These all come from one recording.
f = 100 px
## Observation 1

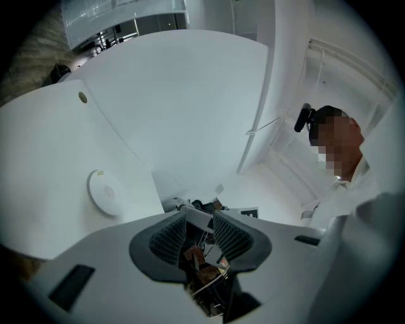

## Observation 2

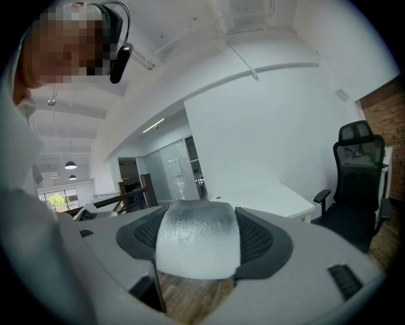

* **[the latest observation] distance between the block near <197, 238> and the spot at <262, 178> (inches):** 47
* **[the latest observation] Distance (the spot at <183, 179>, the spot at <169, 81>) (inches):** 144
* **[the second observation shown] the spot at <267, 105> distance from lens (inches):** 37
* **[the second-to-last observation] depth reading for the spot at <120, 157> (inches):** 16
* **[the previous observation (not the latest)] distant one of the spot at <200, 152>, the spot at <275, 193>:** spot at <275, 193>
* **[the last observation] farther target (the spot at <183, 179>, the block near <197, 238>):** spot at <183, 179>
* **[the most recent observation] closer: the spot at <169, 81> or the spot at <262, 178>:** spot at <262, 178>
